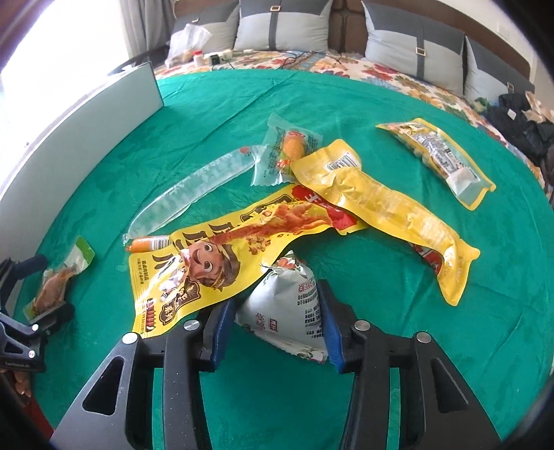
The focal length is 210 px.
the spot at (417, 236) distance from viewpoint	11.9 cm.
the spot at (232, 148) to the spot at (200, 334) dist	18.6 cm.
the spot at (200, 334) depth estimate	7.4 cm.
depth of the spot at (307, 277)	9.1 cm.
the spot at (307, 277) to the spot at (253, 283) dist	2.8 cm.
